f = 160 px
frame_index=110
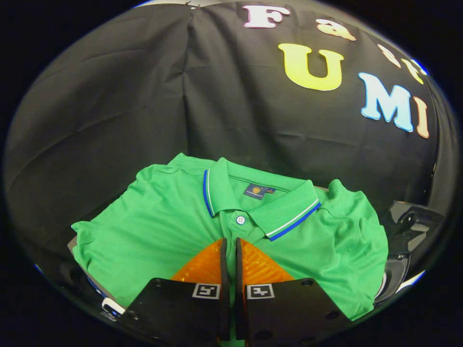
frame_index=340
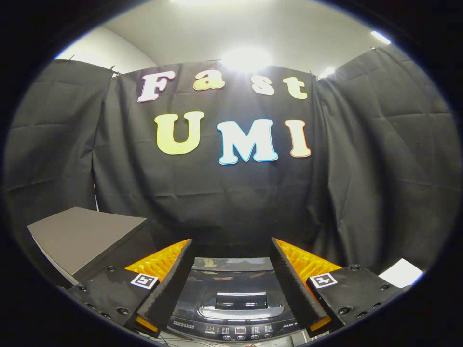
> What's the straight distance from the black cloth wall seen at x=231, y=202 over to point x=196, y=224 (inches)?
10.4 inches.
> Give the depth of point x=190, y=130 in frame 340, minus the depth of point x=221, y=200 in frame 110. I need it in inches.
29.5 inches.
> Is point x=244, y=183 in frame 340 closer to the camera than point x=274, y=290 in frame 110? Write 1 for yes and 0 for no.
0
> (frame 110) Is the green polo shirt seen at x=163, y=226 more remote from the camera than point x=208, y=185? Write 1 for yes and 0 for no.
0
